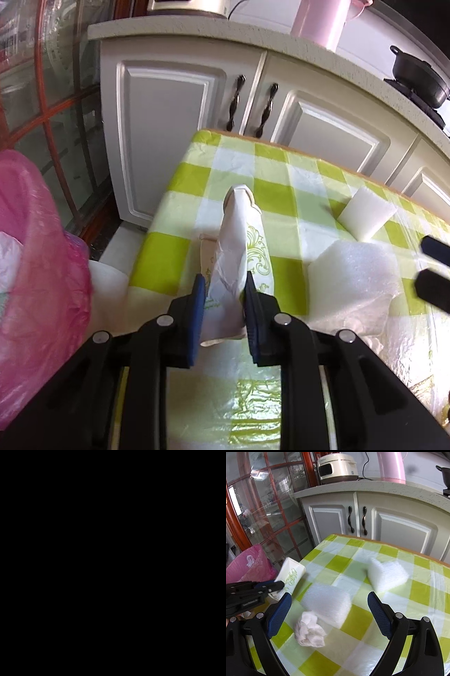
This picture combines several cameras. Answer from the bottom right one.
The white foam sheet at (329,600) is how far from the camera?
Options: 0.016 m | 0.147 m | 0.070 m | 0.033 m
0.147 m
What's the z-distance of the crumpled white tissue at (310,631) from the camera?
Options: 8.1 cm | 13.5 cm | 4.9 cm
13.5 cm
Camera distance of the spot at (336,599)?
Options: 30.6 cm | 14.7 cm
14.7 cm
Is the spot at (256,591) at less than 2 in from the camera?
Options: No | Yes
No
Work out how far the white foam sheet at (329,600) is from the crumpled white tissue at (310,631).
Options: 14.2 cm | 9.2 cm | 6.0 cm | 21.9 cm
6.0 cm
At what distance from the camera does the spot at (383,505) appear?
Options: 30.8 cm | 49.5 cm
30.8 cm
